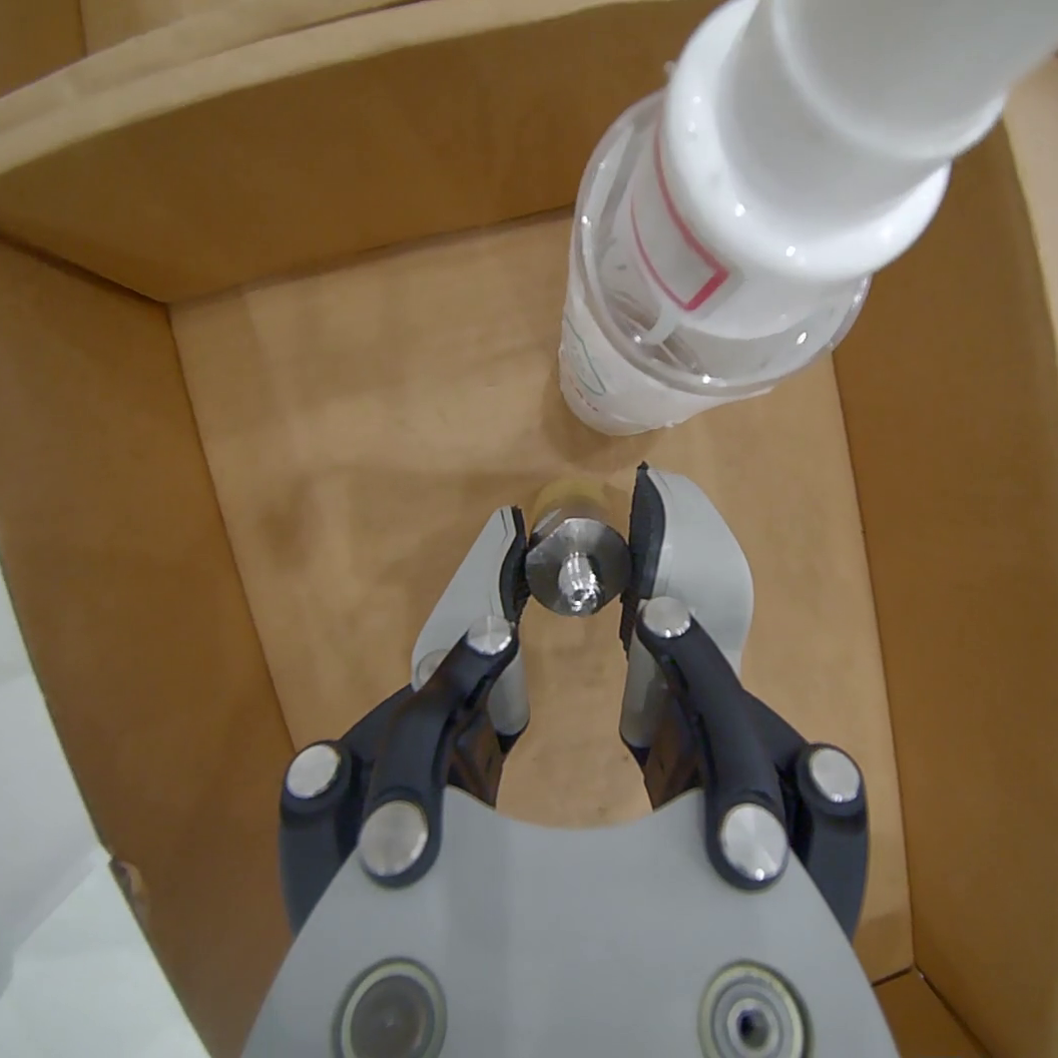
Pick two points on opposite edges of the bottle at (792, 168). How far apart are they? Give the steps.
Physical span ≈ 2.5 cm
Edges: (672, 73), (899, 253)
Span in pixels = √((899 − 672)² + (253 − 73)²) = 290 px
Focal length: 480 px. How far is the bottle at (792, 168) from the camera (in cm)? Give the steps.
Distance = focal length × physical span / span in pixels = 480 × 2.5 / 290 = 4.1 cm
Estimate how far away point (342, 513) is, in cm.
15.0
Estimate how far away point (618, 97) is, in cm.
10.4
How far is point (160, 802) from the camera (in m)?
0.101
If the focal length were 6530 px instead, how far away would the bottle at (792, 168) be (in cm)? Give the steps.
Distance = focal length × physical span / span in pixels = 6530 × 2.5 / 290 = 56.3 cm
